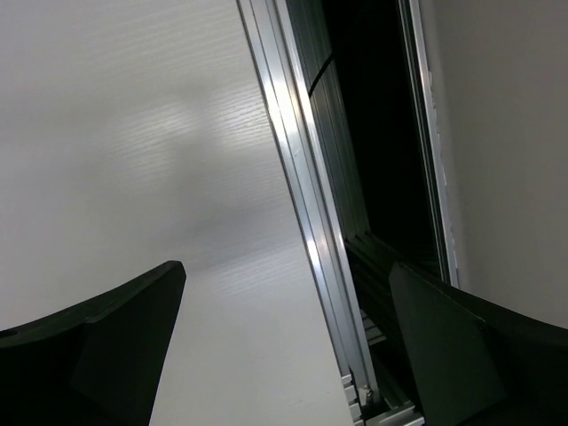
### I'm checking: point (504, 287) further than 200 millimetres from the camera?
yes

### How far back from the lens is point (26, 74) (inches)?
~10.1 inches

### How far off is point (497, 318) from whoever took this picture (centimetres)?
~8.1 centimetres

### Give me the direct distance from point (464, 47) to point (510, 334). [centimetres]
~35.9 centimetres

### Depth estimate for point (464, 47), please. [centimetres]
~34.3 centimetres

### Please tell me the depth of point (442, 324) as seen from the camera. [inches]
~3.8 inches

